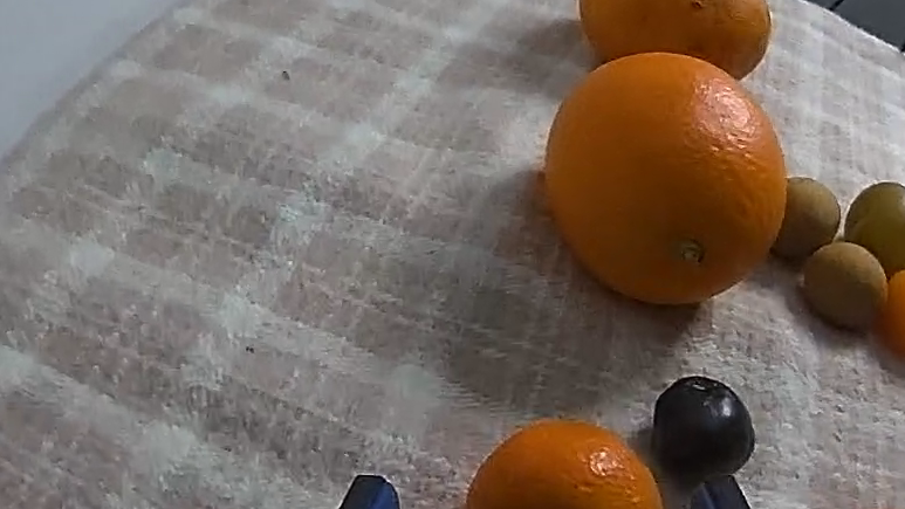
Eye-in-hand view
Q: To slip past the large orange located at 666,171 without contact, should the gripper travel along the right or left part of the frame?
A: left
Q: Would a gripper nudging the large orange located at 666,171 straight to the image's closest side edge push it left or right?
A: right
